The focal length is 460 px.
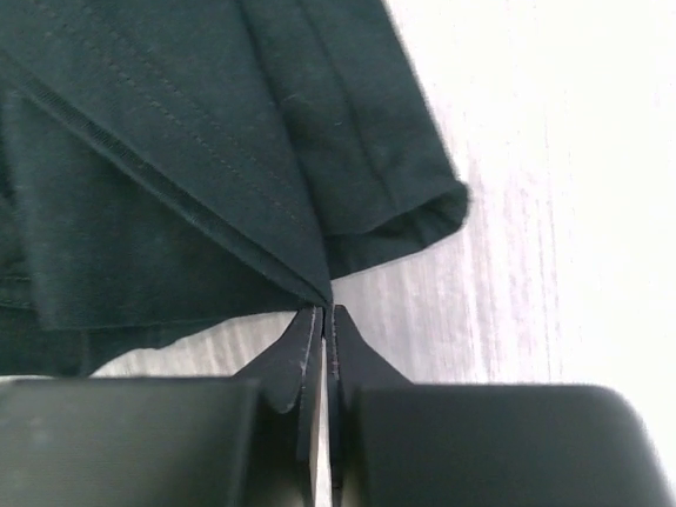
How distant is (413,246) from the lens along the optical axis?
17.3cm

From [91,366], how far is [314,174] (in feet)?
0.29

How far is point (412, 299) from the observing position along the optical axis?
184 millimetres

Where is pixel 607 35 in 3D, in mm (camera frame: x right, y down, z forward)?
(114, -92, 197)

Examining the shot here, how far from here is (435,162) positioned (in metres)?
0.16

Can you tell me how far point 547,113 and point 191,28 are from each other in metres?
0.14

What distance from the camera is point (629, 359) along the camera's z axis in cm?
23.2

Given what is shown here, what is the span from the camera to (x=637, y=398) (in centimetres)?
23.9

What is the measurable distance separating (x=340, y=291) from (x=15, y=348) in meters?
0.10

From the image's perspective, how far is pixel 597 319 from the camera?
22.0 centimetres

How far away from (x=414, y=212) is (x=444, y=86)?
0.05m

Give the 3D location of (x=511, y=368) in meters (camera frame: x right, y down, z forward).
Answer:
(0.078, 0.052, 0.207)

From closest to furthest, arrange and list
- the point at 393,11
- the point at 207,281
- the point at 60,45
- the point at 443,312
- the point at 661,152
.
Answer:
the point at 60,45
the point at 207,281
the point at 393,11
the point at 443,312
the point at 661,152

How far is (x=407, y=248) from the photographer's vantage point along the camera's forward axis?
0.567 ft

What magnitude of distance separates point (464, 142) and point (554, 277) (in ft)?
0.25

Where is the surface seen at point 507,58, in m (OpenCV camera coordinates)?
(0.067, -0.077, 0.182)

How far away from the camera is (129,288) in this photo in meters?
0.12

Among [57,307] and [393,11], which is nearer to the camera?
[57,307]

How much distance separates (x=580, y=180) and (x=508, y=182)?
38mm

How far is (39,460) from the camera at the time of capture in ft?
0.10

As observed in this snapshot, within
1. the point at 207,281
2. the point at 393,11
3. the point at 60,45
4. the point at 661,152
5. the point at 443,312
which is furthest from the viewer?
the point at 661,152

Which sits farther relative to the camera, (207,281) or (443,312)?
(443,312)
